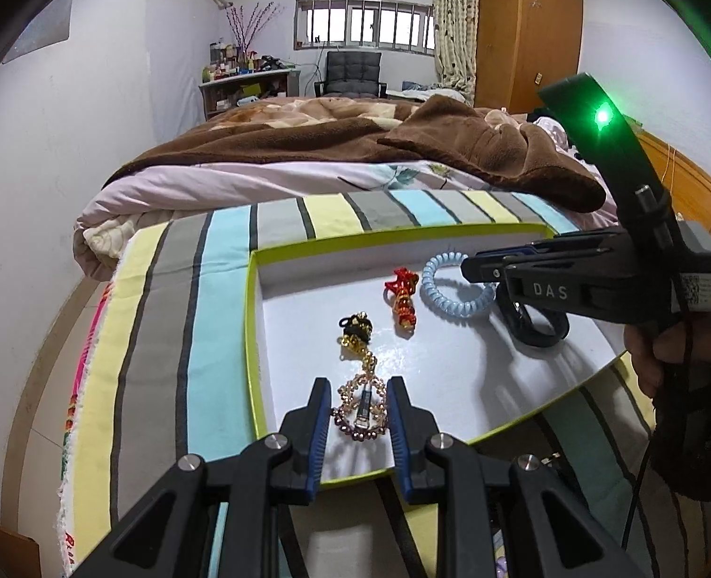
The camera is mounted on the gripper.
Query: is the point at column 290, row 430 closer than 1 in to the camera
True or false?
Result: False.
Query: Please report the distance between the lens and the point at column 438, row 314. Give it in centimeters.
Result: Around 19.3 cm.
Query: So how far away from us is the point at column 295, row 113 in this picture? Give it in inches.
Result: Around 32.7 in.
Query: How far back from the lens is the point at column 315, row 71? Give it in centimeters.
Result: Around 197.4 cm.
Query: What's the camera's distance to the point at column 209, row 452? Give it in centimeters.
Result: Around 11.9 cm.
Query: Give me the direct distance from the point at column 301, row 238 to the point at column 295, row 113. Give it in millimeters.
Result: Around 813 mm.
